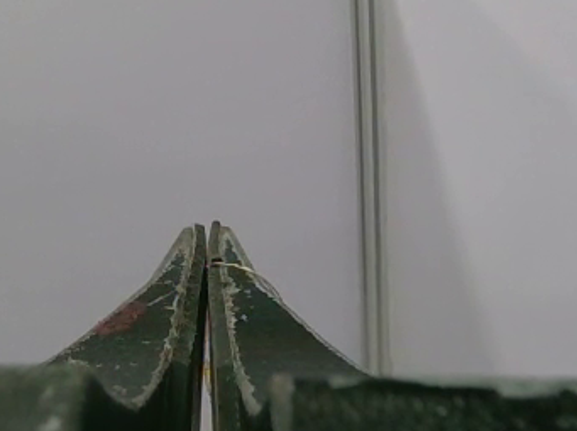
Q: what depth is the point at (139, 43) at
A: Close to 789 mm.
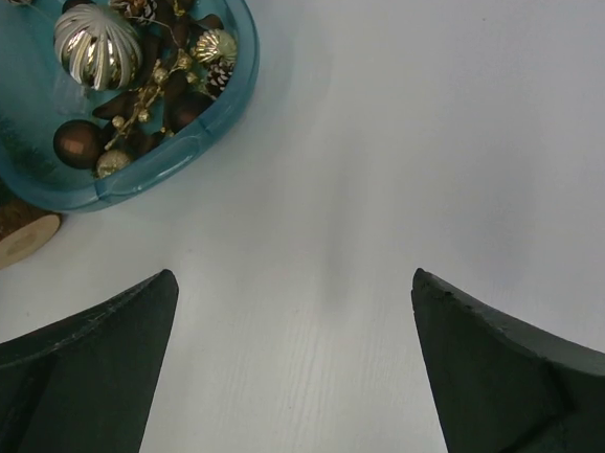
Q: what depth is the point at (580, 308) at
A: Close to 330 mm.
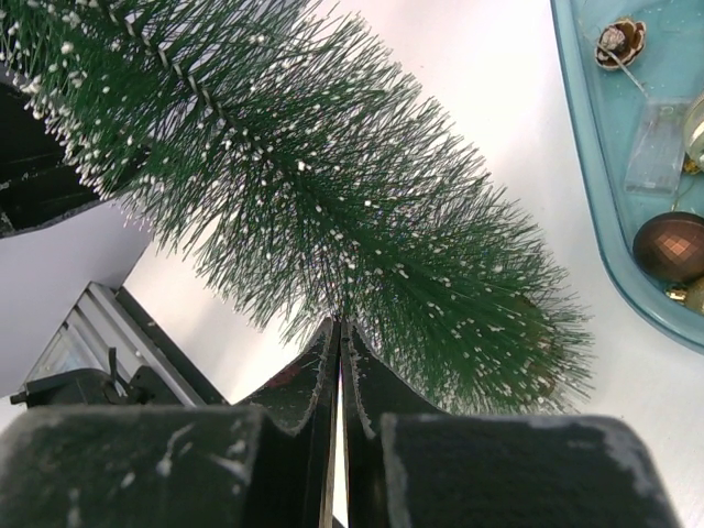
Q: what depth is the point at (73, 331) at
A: Close to 629 mm.
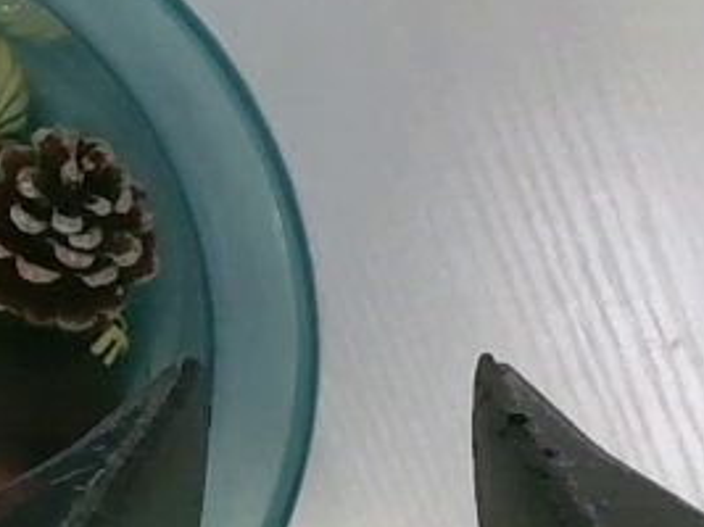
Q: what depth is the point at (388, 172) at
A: Close to 235 mm.
